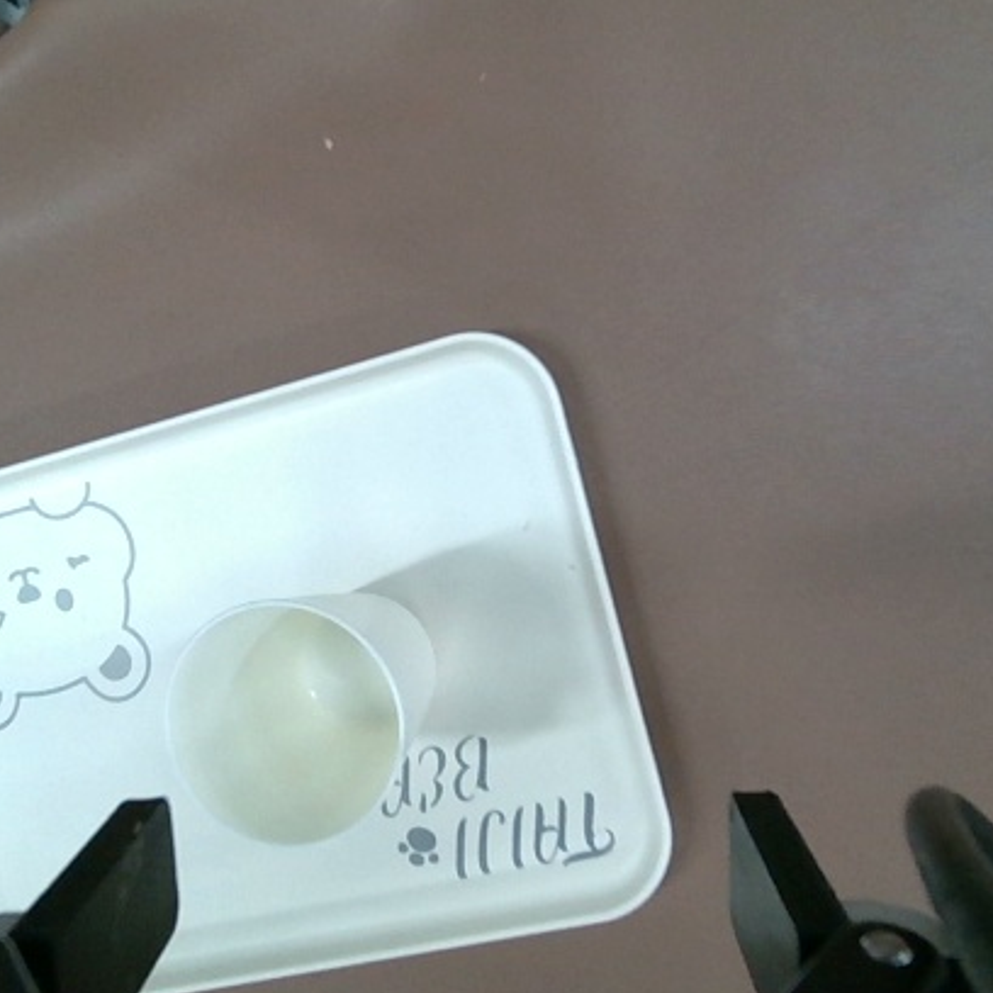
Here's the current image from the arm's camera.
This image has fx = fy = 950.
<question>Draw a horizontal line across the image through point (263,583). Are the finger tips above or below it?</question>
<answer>below</answer>
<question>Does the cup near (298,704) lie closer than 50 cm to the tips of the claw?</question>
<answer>yes</answer>
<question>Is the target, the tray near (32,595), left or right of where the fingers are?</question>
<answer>left</answer>
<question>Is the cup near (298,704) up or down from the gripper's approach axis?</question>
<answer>down</answer>
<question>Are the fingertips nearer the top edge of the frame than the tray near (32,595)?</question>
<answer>no</answer>
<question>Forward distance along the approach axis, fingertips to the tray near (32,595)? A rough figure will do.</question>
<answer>approx. 0.23 m</answer>
